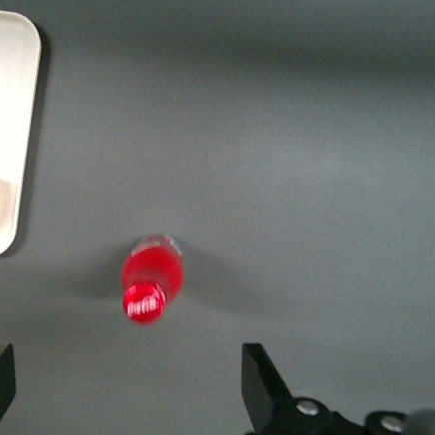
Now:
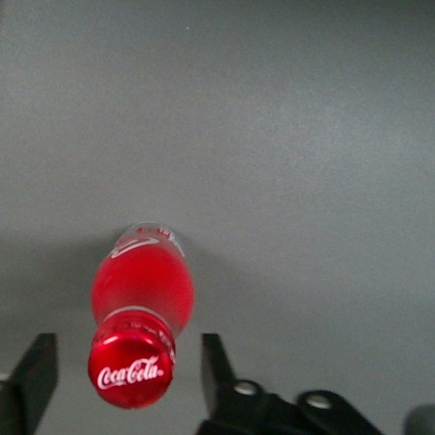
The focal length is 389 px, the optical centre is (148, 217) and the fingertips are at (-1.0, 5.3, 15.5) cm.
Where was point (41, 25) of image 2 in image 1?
[76, 103]
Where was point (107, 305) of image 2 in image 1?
[131, 279]
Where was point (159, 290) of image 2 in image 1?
[159, 270]
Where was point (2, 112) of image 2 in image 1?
[52, 163]
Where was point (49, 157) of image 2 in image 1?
[85, 192]
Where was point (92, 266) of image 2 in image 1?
[119, 264]
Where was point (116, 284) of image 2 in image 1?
[134, 269]
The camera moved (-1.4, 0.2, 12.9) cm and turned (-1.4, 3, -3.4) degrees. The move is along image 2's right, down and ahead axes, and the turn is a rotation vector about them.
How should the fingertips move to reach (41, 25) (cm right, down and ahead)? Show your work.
In image 1: (76, 103)
Lens distortion: small
With the camera's turn undone = (76, 103) rotated by (1.4, -3, 3.4) degrees = (61, 87)
Disparity in y = 87 - 25 = 62 px
Pixels from centre = 87 - 217 = -130 px
Depth = (focal length * move down - pixels from centre * move ahead) / disparity = (389 * 0.2 - (-130) * 12.9) / 62 = (77.8 - (-1677)) / 62 = 1754.8 / 62 = 28.3 cm
Right of the camera: about -7.9 cm
Down from the camera: about -14.2 cm
Offset = (right, down, depth) - fingertips = (-7.9, -14.2, 28.3) - (-1.0, 5.3, 15.5) = (-6.9, -19.5, 12.8) cm
Between the fingers? no
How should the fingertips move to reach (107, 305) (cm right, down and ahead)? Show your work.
In image 1: (131, 279)
Lens distortion: small, but the point shifts too little to triangulate reliably
Depth by eye: about 15.0 cm
Right of the camera = (x - centre x) * depth / focal length = (107 - 148) * 15.0 / 389 = -1.6 cm
Down from the camera = (y - centre y) * depth / focal length = (305 - 217) * 15.0 / 389 = 3.4 cm
Offset = (right, down, depth) - fingertips = (-1.6, 3.4, 15.0) - (-1.0, 5.3, 15.5) = (-0.6, -1.9, -0.5) cm
Between the fingers? no
